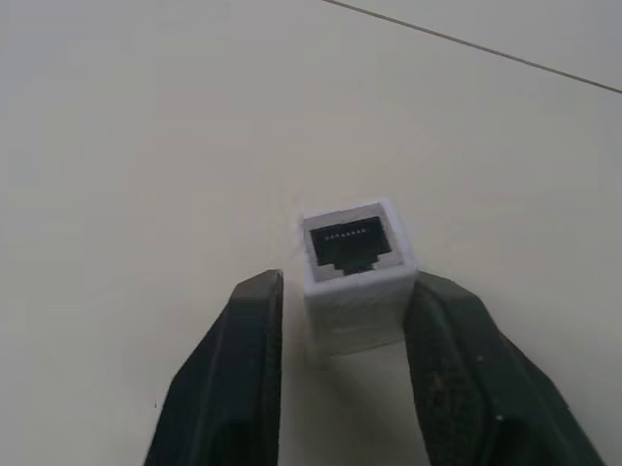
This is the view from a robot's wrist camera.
Camera distance of the white coupler at pixel (356, 271)?
1. 12.1 inches
2. 3.4 inches
3. 6.4 inches
2
Work out how far point (337, 303) is from the camera's viewpoint.
1. 3.4 inches
2. 1.7 inches
1
The white coupler at pixel (356, 271) to point (417, 281), how far?
1. 0.5 inches
2. 0.9 inches
3. 4.0 inches
4. 1.9 inches
1
Tell me the distance from the viewpoint to point (366, 211).
1. 3.5 inches
2. 5.4 inches
1
Does point (417, 281) lie beyond 8 inches of the camera?
1. Yes
2. No
2
Checking: how far is point (275, 437) from my camera right now?
1. 2.7 inches
2. 5.7 inches
1
Report the point-to-point distance between point (275, 437) and point (439, 371).
1. 1.1 inches
2. 2.1 inches
1
what depth is point (435, 307) at
1. 3.0 inches
2. 8.2 inches
3. 4.9 inches
4. 1.8 inches
1
